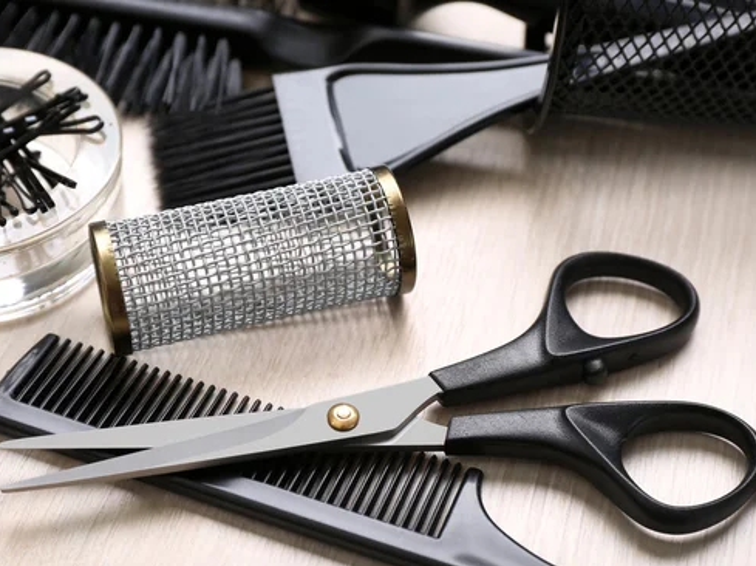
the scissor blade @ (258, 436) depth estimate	35.5cm
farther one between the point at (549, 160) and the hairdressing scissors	the point at (549, 160)
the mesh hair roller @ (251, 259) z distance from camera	37.8cm
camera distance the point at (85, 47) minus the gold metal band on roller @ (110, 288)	8.4cm
